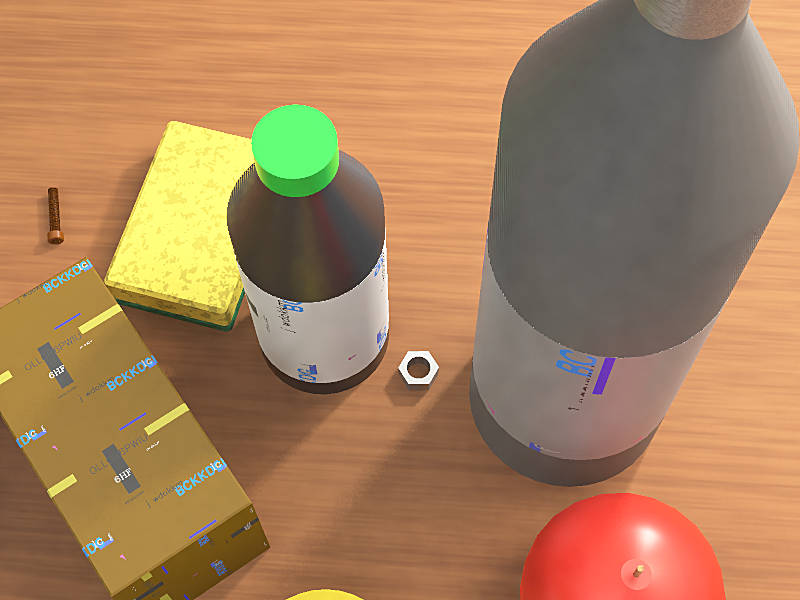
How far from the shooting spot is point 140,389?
522 millimetres

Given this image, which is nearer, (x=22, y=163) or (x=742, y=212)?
(x=742, y=212)

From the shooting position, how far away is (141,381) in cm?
52.3

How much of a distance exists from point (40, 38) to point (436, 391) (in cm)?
28.4

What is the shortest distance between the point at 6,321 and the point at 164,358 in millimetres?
91

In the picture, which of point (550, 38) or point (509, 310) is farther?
point (509, 310)

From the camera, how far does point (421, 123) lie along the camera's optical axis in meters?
0.658

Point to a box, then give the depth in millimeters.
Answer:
[119, 445], 512 millimeters

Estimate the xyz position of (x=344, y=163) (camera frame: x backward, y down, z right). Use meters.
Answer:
(-0.481, -0.050, -0.020)

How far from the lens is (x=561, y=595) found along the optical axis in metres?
0.495

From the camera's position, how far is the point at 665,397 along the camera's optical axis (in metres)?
0.501

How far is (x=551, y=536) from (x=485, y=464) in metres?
0.078

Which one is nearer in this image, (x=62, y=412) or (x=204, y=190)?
(x=62, y=412)

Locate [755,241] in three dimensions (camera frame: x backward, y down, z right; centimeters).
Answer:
(-39.3, -1.8, 10.7)

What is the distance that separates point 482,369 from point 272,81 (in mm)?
221

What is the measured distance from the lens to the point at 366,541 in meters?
0.571

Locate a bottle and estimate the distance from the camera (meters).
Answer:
[311,253], 0.481 meters

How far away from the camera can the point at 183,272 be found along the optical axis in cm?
59.8

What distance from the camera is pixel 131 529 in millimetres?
499
